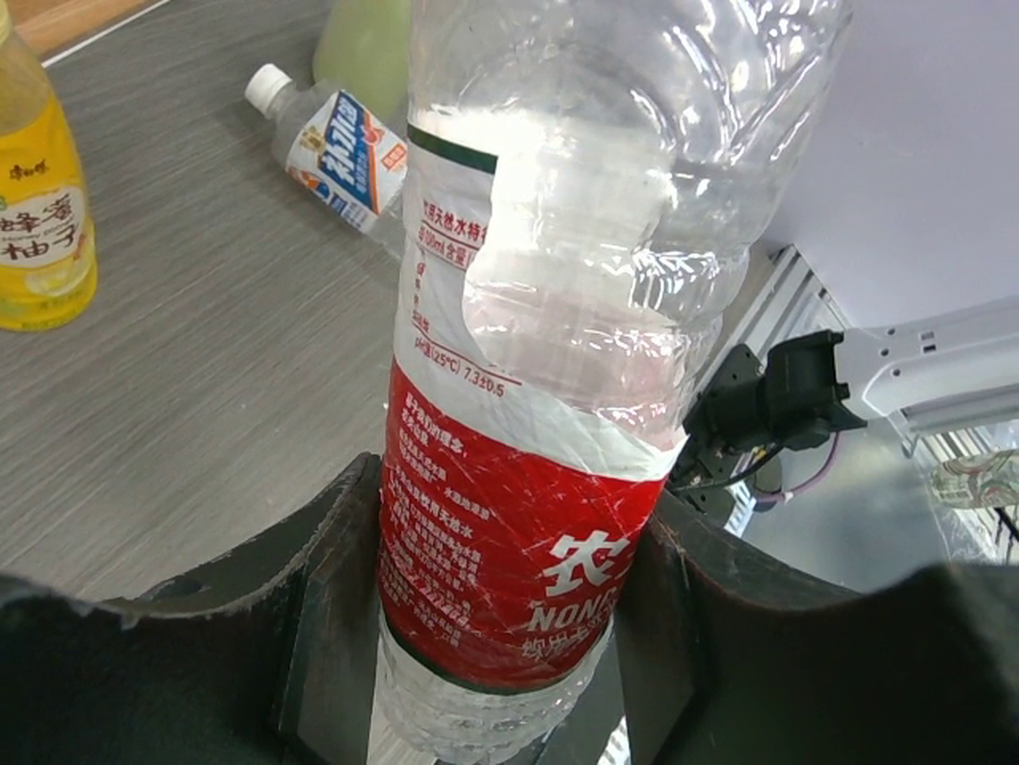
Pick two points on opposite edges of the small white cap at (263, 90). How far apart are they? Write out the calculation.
Real span ≈ 3.0 cm
Endpoints: (254, 106), (278, 68)
Apparent span = sqrt((278 - 254)^2 + (106 - 68)^2) = 45 px
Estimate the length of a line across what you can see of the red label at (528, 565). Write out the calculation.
Real span ≈ 4.2 cm
Endpoints: (385, 502), (613, 603)
Apparent span = sqrt((613 - 385)^2 + (603 - 502)^2) = 249 px
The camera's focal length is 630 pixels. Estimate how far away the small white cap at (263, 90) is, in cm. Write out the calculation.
Distance = focal length * real span / apparent span = 630 * 3.0 / 45 = 42.0 cm
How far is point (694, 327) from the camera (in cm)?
8.1
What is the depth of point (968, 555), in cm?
82.0
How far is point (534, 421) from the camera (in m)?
0.081
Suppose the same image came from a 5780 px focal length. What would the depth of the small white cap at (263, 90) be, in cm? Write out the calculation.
Distance = focal length * real span / apparent span = 5780 * 3.0 / 45 = 385.3 cm
